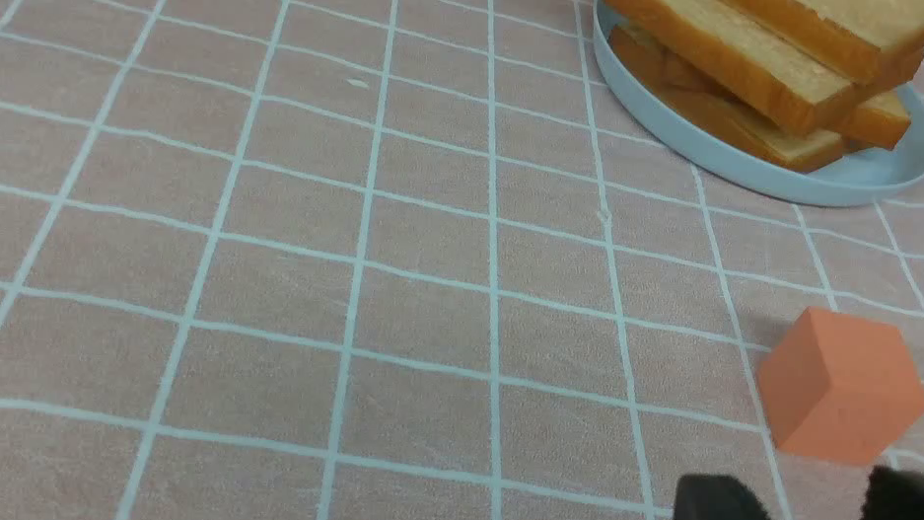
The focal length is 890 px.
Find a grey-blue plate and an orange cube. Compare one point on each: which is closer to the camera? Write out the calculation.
Grey-blue plate: at (874, 174), depth: about 44.7 cm
Orange cube: at (838, 381), depth: about 28.2 cm
Comparison: 28.2 < 44.7
Answer: orange cube
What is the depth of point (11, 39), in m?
0.318
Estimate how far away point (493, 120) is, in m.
0.387
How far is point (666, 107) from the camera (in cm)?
40.3
